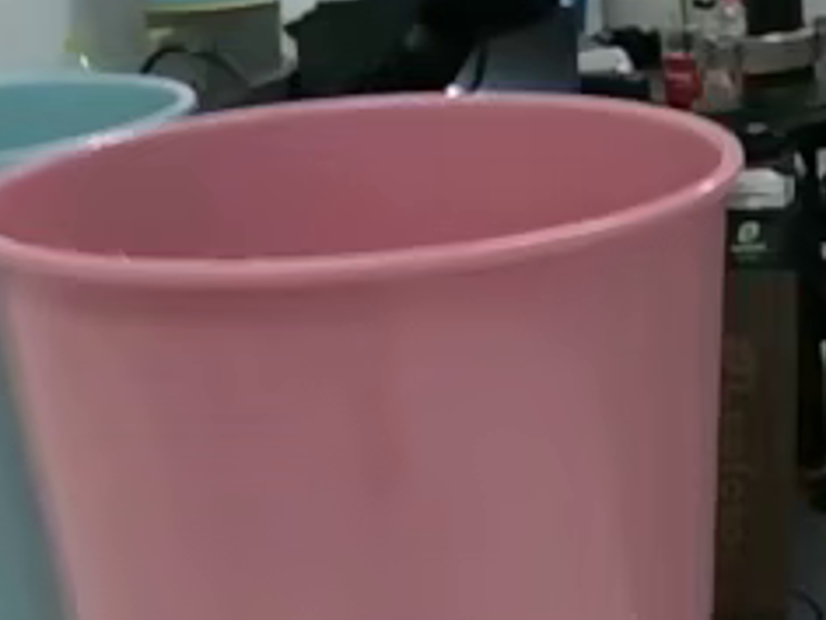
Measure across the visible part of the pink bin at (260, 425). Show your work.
Physical size ≈ 13.7 cm
Opposite edges: (44, 492), (716, 391)
Size in the image = √((716 − 44)² + (492 − 391)²) = 680 px
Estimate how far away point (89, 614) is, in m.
0.286
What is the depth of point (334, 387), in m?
0.232
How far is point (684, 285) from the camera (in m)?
0.254
